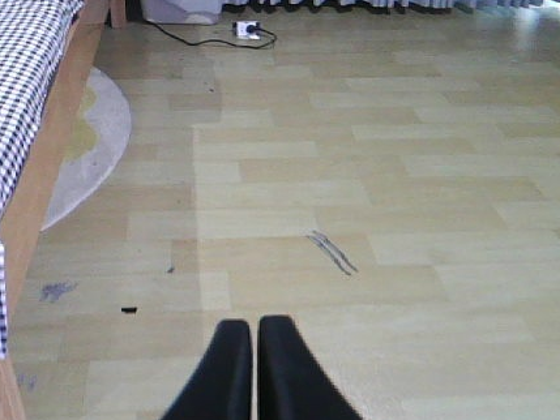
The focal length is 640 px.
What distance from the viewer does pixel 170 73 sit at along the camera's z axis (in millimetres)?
2105

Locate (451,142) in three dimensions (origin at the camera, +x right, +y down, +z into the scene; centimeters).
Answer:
(55.2, -21.8, 211.6)

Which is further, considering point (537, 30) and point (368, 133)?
point (537, 30)

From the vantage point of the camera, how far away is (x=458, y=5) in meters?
3.242

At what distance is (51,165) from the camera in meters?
1.167

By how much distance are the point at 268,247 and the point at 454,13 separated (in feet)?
7.374

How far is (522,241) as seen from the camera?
67.27 inches

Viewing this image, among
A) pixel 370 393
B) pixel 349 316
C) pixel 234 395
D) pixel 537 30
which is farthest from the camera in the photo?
pixel 537 30

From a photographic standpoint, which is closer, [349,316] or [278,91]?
[349,316]

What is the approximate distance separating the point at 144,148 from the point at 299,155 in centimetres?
41.5

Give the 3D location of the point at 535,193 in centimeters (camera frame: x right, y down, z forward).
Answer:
(73.4, -4.7, 189.9)

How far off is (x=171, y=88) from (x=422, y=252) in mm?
932

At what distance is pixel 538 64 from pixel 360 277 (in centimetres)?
162.5

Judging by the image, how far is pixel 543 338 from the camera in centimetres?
143.0

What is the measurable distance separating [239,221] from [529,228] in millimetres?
809

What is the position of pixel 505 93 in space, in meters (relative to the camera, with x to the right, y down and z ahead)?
(0.840, -0.436, 2.451)

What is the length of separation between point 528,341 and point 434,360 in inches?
8.88

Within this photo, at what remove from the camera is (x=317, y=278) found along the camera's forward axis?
4.317 feet

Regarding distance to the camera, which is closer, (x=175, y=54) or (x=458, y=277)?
(x=458, y=277)

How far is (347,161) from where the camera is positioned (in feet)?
6.505

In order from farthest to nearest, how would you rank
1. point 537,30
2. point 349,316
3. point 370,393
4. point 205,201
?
1. point 537,30
2. point 205,201
3. point 349,316
4. point 370,393

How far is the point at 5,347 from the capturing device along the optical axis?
872 mm

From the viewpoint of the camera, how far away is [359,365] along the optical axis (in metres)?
1.126
